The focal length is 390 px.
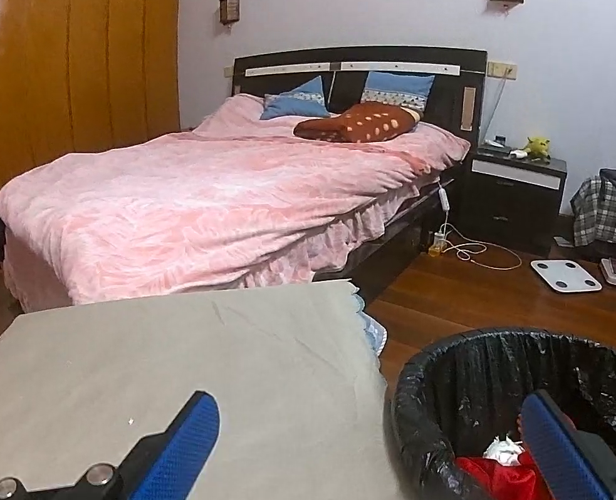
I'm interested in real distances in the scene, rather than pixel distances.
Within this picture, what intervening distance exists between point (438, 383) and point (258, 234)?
1.918 feet

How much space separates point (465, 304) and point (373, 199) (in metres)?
0.545

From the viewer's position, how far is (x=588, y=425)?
0.360 m

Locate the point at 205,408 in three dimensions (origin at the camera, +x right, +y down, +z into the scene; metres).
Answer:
(-0.032, 0.046, 0.107)

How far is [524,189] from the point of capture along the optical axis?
165.7cm

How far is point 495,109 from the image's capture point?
194.2 centimetres

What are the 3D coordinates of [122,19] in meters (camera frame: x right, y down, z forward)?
(-1.742, -2.086, 2.720)

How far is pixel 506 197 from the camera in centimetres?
173.0

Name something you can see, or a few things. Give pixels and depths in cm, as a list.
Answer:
- bin [430,383]: 37.1 cm

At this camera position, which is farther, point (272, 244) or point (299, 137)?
point (299, 137)

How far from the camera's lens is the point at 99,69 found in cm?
273.6

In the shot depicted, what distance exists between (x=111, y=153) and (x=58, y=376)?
1.697m

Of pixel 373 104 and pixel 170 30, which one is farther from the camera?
pixel 170 30

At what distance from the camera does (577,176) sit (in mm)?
1757

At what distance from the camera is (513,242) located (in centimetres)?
178.9

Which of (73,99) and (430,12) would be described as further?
(73,99)

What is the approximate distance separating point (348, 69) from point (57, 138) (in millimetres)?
2357

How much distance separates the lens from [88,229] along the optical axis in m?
0.737
